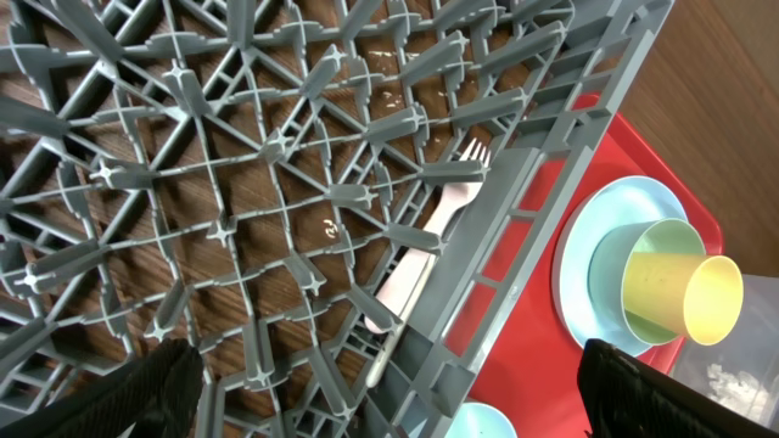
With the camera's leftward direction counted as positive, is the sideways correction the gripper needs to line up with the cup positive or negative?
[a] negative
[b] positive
a
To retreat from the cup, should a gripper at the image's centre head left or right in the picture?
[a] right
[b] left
b
